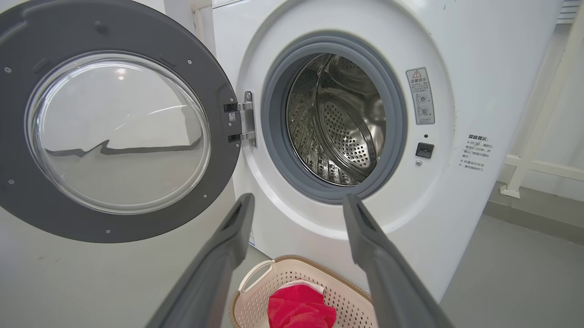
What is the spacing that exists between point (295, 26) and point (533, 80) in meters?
0.352

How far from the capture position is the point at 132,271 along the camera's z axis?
26.62 inches

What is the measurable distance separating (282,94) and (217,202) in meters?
0.684

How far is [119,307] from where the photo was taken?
0.563 metres

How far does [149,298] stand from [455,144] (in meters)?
0.776

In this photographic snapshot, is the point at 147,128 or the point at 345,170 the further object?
the point at 345,170

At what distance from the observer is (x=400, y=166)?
0.373 m

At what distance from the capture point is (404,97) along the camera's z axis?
33.8 centimetres

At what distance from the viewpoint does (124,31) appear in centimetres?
36.5

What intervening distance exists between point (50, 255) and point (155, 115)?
2.516 feet

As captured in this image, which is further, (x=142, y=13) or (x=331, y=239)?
(x=331, y=239)

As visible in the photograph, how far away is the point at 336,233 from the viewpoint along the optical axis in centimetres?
49.8

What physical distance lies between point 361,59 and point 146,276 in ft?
2.621

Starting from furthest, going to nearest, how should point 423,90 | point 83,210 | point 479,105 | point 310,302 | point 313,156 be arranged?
1. point 313,156
2. point 310,302
3. point 83,210
4. point 423,90
5. point 479,105

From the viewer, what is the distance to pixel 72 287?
2.025 ft

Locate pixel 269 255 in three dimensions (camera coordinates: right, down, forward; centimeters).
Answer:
(-5.9, 29.0, 69.2)

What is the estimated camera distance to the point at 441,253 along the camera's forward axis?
1.160 feet

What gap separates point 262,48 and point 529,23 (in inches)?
16.50

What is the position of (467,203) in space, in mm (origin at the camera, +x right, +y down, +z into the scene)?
(255, 58, 310)

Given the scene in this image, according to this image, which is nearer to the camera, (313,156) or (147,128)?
(147,128)

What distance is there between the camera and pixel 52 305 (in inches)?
22.09

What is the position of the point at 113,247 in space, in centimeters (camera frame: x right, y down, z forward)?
(-61.2, 29.8, 76.5)

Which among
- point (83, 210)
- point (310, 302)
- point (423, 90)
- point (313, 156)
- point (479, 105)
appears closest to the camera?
point (479, 105)
